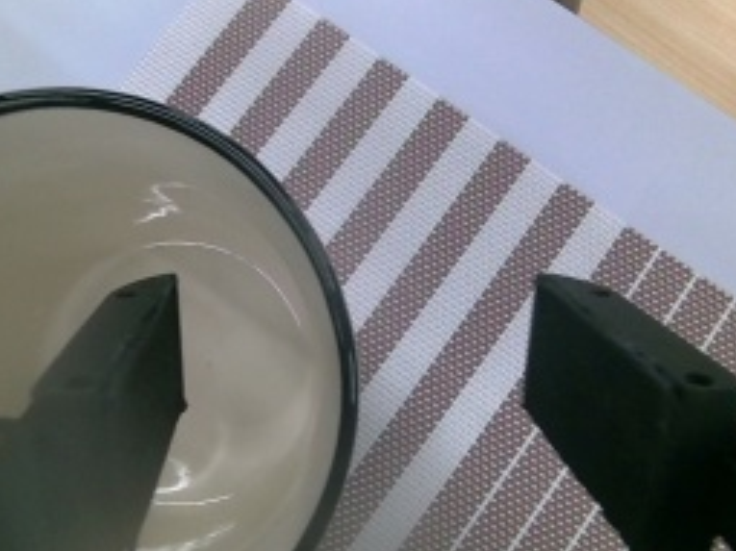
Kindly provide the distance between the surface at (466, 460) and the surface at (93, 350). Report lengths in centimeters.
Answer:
13.2 cm
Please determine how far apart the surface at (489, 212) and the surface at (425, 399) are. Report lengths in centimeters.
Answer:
5.9 cm
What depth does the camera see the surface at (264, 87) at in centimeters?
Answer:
19.5 cm
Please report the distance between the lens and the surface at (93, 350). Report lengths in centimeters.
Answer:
7.5 cm
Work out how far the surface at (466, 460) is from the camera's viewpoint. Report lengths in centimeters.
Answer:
18.4 cm
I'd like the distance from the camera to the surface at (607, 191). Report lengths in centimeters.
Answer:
19.9 cm
